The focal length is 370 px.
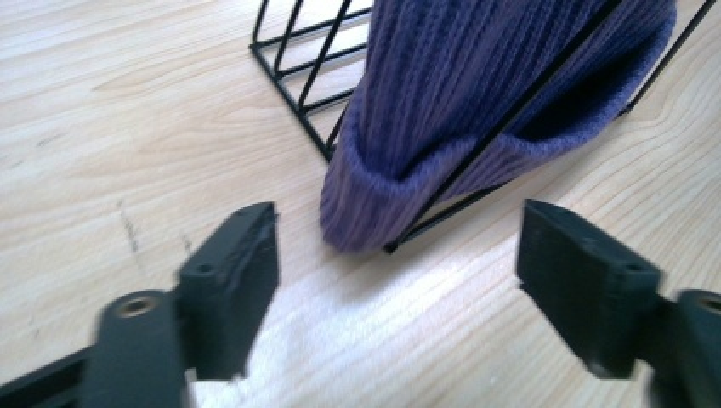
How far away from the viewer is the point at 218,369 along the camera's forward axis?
2.74 inches

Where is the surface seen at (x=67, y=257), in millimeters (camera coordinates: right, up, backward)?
(-131, -24, -163)

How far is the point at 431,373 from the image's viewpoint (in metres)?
0.153

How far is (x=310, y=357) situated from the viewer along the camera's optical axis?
0.501ft

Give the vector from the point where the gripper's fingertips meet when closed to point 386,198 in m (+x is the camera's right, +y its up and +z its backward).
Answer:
(0.000, 0.010, -0.021)

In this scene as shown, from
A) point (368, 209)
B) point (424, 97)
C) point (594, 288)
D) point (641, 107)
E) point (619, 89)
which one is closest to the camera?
point (594, 288)

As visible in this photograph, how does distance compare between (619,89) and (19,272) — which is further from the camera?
(619,89)

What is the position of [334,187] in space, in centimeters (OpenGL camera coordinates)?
(-1.1, 0.7, -14.8)

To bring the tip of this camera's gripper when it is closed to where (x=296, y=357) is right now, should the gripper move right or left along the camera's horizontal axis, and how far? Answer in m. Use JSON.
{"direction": "left", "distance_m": 0.036}

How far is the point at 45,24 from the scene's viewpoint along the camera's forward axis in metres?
0.231

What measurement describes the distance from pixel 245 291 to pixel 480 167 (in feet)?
0.372

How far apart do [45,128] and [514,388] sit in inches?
10.35

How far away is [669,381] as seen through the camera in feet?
0.199

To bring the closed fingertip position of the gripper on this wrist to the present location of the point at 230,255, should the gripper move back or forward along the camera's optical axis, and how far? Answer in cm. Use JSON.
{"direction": "back", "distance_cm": 4.0}

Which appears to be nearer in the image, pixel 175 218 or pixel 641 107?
pixel 175 218

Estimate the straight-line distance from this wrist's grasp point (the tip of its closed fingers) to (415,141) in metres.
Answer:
0.033

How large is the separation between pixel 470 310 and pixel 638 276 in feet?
0.353

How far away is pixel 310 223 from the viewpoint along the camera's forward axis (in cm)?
18.2

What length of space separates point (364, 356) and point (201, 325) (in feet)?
0.333

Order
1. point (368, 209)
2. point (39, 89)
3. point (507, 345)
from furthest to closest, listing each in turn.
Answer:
point (39, 89), point (507, 345), point (368, 209)

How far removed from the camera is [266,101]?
216mm

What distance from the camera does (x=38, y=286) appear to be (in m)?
0.156

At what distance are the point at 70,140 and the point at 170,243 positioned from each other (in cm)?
8.5

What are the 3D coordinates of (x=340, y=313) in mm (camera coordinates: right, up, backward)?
(-9, -48, -163)

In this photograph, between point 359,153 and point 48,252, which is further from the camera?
point 48,252

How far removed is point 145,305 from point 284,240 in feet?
0.368

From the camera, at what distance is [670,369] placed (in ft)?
0.198
